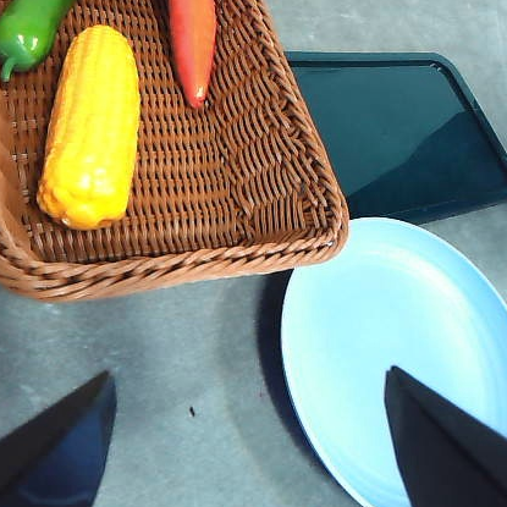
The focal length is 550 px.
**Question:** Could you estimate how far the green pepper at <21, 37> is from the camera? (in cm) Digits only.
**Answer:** 30.8

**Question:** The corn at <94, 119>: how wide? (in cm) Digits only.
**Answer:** 4.3

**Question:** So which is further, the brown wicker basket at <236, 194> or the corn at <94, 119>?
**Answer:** brown wicker basket

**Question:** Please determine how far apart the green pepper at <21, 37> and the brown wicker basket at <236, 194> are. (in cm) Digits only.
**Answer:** 15.2

